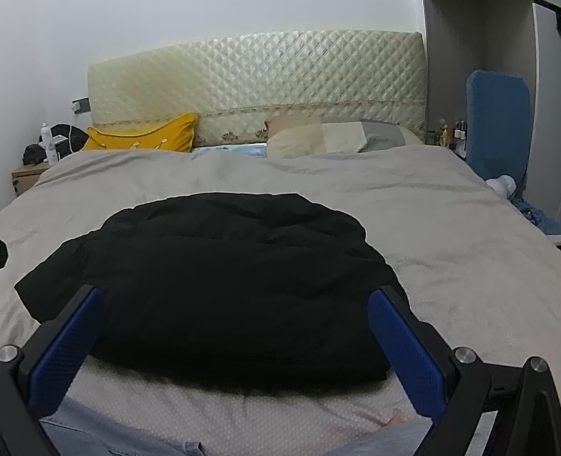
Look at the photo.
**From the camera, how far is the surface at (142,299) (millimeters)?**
342 mm.

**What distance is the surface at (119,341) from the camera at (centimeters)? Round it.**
33 cm.

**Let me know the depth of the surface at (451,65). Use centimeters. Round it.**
124 cm.

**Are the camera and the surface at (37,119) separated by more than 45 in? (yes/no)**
Yes.

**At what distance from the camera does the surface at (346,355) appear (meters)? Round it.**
0.32 m.

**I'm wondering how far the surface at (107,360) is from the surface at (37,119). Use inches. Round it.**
74 in.

